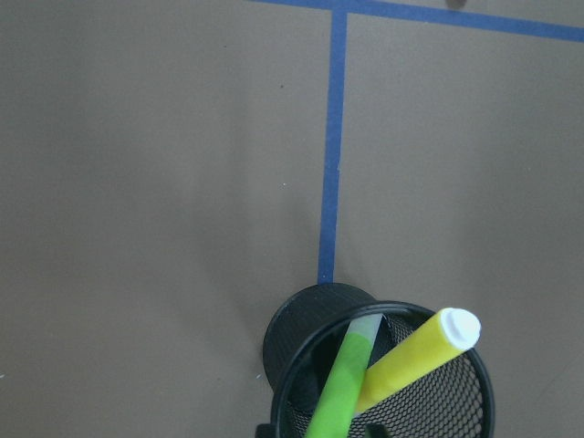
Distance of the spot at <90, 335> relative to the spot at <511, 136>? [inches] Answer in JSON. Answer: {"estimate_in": 11.3}
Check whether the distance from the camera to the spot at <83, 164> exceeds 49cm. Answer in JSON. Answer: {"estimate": false}
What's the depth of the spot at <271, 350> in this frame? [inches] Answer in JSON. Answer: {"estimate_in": 9.2}
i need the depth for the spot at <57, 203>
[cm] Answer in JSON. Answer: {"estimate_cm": 24.0}
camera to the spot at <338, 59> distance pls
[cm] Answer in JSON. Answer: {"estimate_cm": 26.4}
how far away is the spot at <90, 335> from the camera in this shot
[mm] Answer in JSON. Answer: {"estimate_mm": 241}
